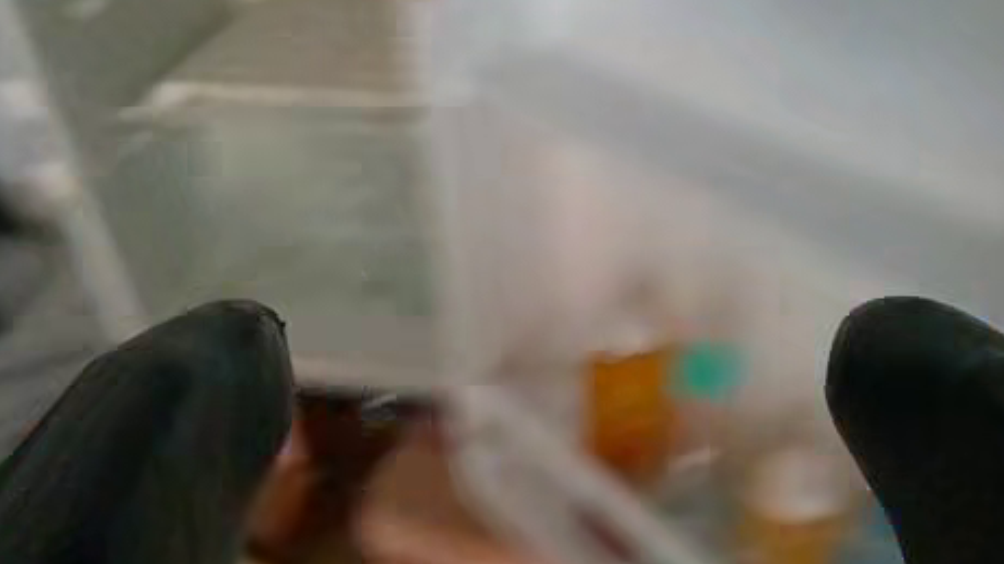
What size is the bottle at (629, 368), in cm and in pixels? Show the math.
Actual span ≈ 11.2 cm
Edge pixels: (629, 295), (629, 480)
Span in the image = 480 - 295 = 185 px
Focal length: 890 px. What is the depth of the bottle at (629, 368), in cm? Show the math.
Distance from the camera = focal length × actual span / span in the image = 890 × 11.2 / 185 = 53.9 cm
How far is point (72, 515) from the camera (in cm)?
6.1
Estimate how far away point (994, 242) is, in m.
0.320
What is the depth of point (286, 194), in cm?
87.6
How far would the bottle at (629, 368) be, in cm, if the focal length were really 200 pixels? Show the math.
Distance from the camera = focal length × actual span / span in the image = 200 × 11.2 / 185 = 12.1 cm
